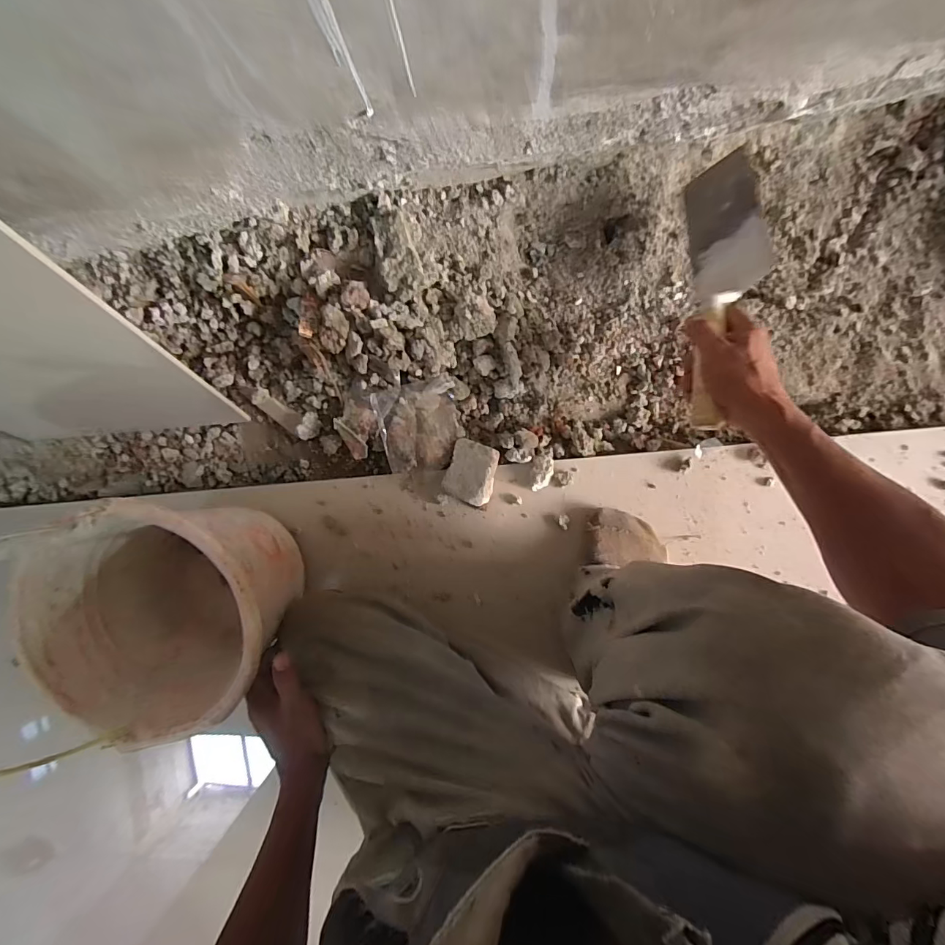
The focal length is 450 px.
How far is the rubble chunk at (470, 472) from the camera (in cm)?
56.6
